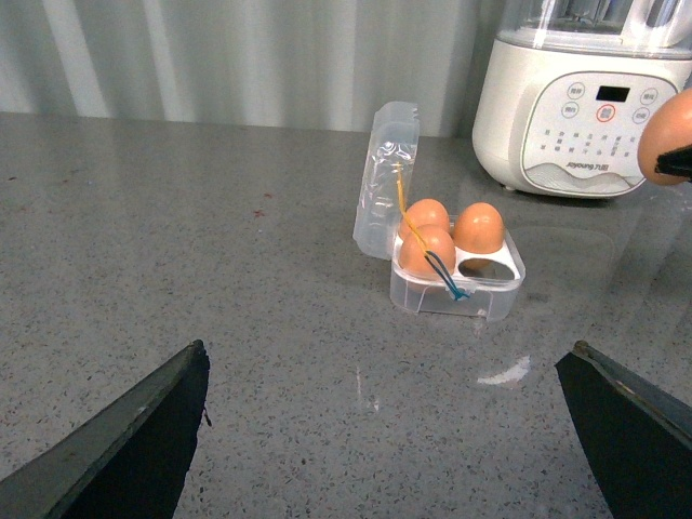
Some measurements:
Question: Give the along-axis distance from the fingertip plane to the egg near [666, 134]. Answer in a sentence.
Answer: In the gripper's forward direction, the gap from the tips to the egg near [666, 134] measures 17.9 cm.

Question: Please state the horizontal and vertical adjustment that aligns the gripper's axis with the egg near [666, 134]. Answer in a sentence.
Answer: Aligning the claw with the egg near [666, 134] in the gripper frame takes 18.1 cm right and 1.1 cm up.

